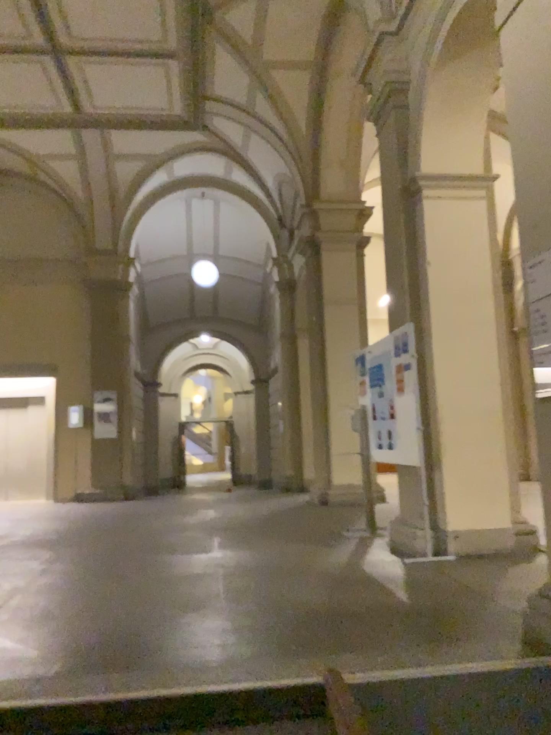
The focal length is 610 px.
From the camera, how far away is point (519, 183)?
308 centimetres

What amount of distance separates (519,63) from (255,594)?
11.0 ft

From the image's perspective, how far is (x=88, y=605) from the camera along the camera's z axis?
3793 mm

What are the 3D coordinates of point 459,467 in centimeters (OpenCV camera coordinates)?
(149, 87, 493)

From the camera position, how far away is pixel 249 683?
100 inches

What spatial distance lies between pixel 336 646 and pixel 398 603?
0.83 m

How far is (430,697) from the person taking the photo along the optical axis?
235cm

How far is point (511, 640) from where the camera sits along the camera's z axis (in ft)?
9.48

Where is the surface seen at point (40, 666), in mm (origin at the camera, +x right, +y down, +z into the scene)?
(-1092, 1429, 2859)

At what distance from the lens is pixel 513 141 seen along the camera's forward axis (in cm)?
305

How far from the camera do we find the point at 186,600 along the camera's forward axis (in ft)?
12.6

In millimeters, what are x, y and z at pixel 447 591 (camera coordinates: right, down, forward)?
(1073, 1435, 3795)

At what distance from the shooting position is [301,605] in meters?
3.62

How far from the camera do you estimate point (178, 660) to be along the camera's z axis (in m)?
2.83
